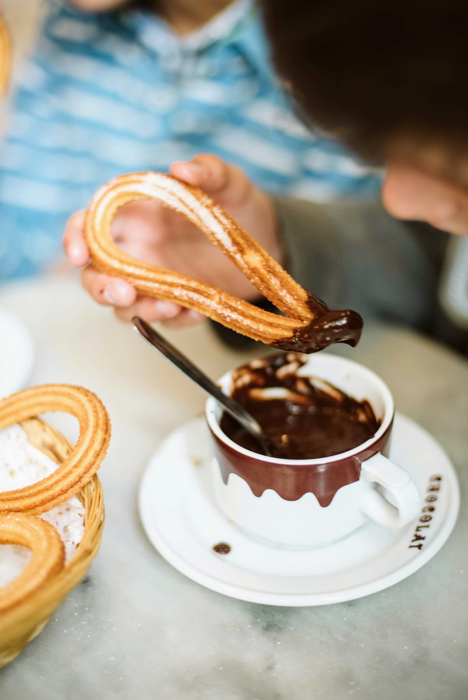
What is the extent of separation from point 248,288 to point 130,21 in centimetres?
81

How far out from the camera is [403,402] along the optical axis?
60cm

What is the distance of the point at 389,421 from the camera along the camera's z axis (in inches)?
16.4

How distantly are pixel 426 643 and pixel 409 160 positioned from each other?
34 cm

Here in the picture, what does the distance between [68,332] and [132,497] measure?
1.03 feet

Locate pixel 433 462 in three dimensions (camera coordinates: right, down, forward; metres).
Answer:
(0.17, 0.10, 0.49)

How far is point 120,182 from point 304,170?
0.73 meters

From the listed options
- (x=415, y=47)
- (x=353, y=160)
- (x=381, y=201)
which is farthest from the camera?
(x=381, y=201)

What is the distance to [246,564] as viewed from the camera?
0.42 meters

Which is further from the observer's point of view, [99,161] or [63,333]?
[99,161]

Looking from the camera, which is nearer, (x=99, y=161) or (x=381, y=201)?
(x=381, y=201)

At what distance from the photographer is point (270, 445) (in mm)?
493

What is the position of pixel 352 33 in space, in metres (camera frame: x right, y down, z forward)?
(0.07, -0.18, 0.32)

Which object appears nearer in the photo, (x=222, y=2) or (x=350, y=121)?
(x=350, y=121)

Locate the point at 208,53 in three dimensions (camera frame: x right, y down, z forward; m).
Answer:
(-0.05, -0.56, 1.07)

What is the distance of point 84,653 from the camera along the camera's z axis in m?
0.38

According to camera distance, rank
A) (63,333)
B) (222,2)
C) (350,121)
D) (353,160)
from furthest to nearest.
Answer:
(222,2), (63,333), (353,160), (350,121)

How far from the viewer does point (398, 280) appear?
85 centimetres

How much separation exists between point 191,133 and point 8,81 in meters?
0.36

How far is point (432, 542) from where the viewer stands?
16.0 inches

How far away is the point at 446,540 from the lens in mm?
429

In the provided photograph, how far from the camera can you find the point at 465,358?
73 centimetres

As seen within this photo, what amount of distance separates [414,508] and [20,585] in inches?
9.9
